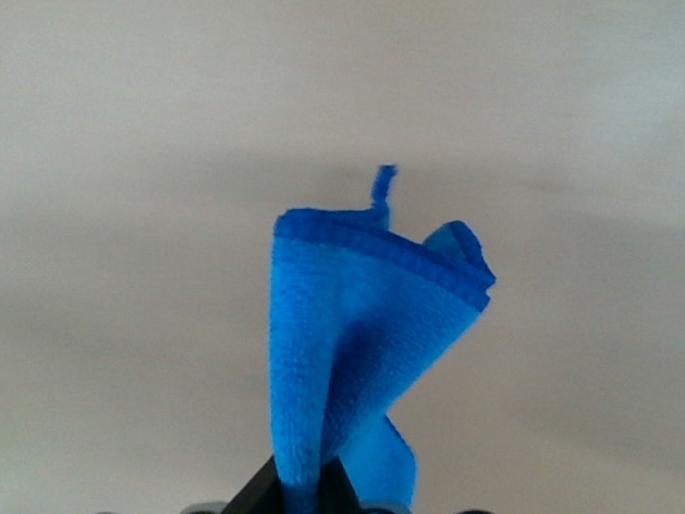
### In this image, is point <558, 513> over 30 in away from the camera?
no

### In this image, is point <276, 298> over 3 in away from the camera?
yes

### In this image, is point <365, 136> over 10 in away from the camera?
yes

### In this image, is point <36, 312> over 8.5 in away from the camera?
yes

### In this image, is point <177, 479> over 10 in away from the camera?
yes

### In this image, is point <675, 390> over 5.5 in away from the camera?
yes

